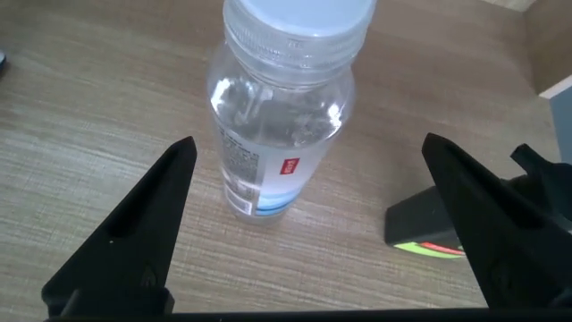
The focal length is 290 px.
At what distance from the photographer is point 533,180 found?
146mm

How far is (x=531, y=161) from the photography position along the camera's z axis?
146 mm

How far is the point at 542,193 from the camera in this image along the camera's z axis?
0.460 ft

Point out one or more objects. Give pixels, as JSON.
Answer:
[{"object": "clear water bottle", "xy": [278, 134]}, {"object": "table", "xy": [80, 98]}]

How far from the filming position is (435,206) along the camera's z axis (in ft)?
0.630
